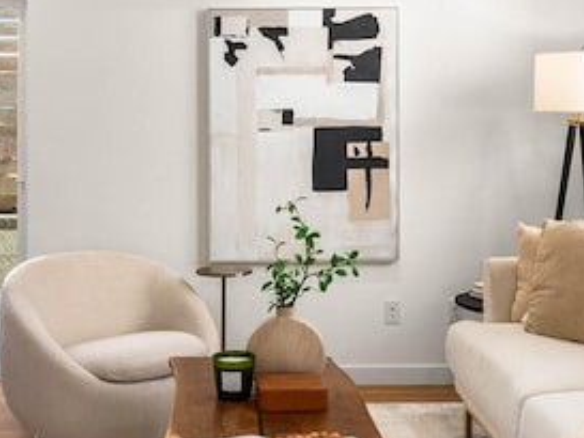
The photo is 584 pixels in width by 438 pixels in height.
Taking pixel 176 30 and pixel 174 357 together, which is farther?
pixel 176 30

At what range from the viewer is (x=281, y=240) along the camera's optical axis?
5.27 meters

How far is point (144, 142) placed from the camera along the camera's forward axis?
5.28 m

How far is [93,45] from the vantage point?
5239 millimetres

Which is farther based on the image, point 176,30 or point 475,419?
point 176,30

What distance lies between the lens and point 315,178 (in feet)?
17.4

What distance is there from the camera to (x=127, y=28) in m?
5.25

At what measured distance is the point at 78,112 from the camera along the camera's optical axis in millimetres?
5252

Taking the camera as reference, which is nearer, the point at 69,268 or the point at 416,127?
the point at 69,268

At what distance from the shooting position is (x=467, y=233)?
5425mm

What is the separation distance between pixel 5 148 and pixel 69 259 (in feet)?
3.83

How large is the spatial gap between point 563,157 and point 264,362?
2641mm

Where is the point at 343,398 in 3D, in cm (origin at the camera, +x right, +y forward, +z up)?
(16, 327, -56)

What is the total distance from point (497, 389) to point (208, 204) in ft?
7.09

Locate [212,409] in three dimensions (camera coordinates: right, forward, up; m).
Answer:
(-0.24, 3.16, -0.58)

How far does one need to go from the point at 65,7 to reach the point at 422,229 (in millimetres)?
2136

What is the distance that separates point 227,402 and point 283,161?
224 centimetres

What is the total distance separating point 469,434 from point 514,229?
1.47 meters

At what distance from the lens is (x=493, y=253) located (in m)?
5.45

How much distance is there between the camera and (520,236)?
4.19m

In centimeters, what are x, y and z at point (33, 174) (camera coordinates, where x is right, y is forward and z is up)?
(-131, 526, 23)
